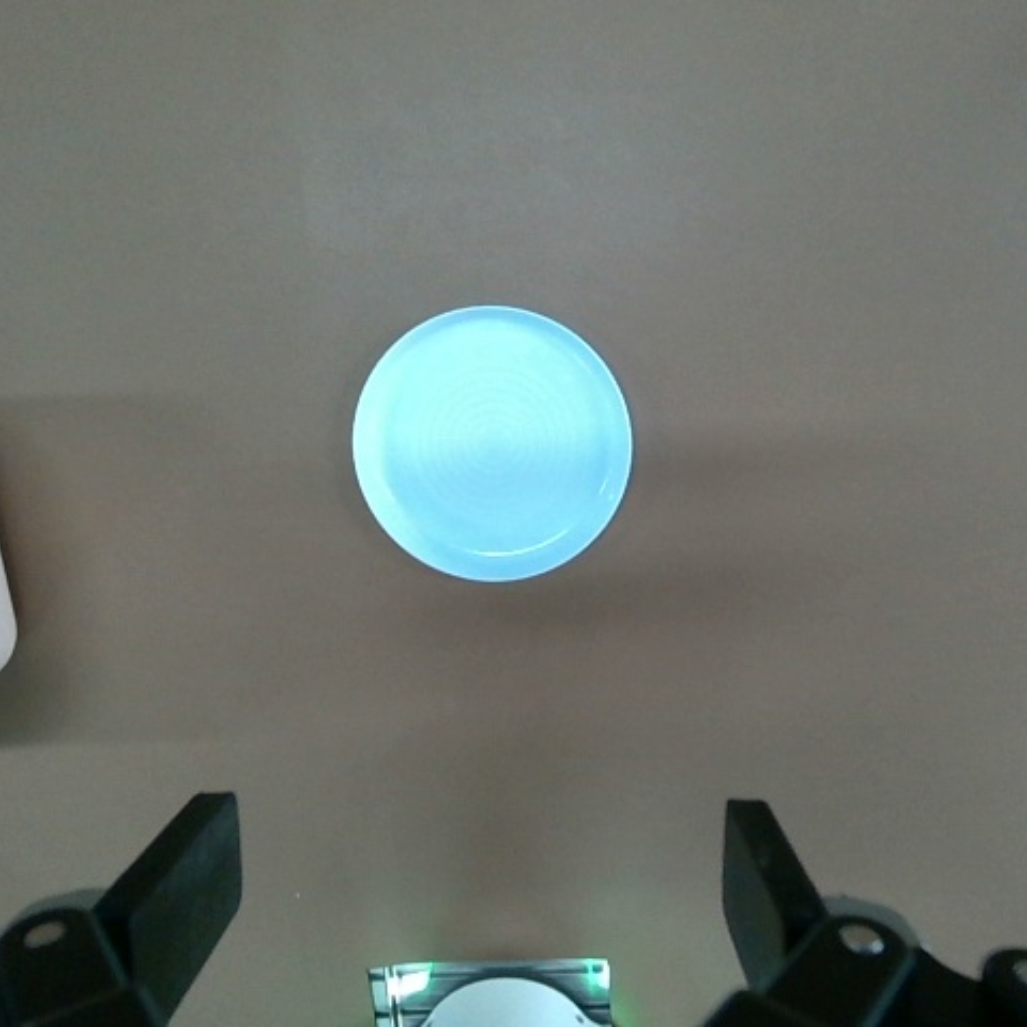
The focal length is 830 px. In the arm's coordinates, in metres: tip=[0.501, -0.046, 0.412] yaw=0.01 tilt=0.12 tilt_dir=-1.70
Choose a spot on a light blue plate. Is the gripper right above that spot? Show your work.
Light blue plate: pixel (493, 443)
Spot straight below the gripper: (532, 466)
Offset right in the picture ≈ -0.026 m
Offset up in the picture ≈ 0.015 m
Picture right, in the arm's axes = (cos(yaw), sin(yaw)) = (cos(0.01), sin(0.01)) = (1.000, 0.010)
Picture up, in the arm's axes = (-sin(yaw), cos(yaw)) = (-0.010, 1.000)
Move = offset right * picture right + offset up * picture up = -0.026 * (1.000, 0.010) + 0.015 * (-0.010, 1.000) = (-0.026, 0.015) m
Goal = tip + move = (0.501, -0.046) + (-0.026, 0.015) = (0.475, -0.031) m
Length of the move = sqrt((-0.026)^2 + 0.015^2) = 0.030 m
Lined up (within 0.02 m)? 0.030 >= 0.02, so no
